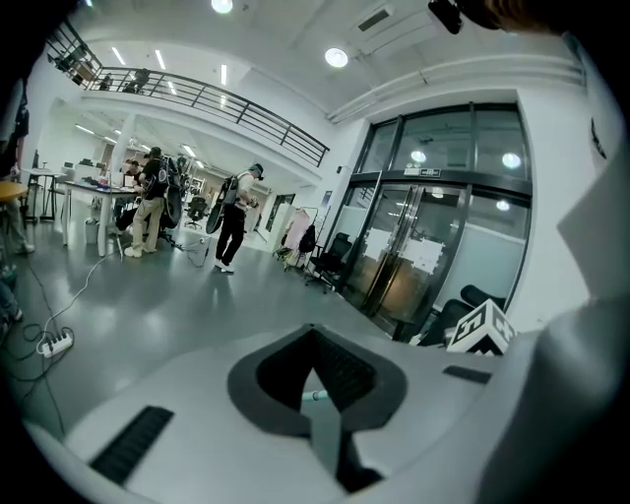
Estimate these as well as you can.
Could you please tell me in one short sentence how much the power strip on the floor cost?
I'm afraid I can't tell its price from the photo.
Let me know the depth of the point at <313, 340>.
0.09 meters
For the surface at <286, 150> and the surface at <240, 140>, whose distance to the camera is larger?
the surface at <286, 150>
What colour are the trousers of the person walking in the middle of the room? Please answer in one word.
Black
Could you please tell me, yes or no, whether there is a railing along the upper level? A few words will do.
Yes, there is a railing.
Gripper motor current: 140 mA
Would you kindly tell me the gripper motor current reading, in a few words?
It is 140 mA.
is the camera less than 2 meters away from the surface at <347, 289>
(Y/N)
N
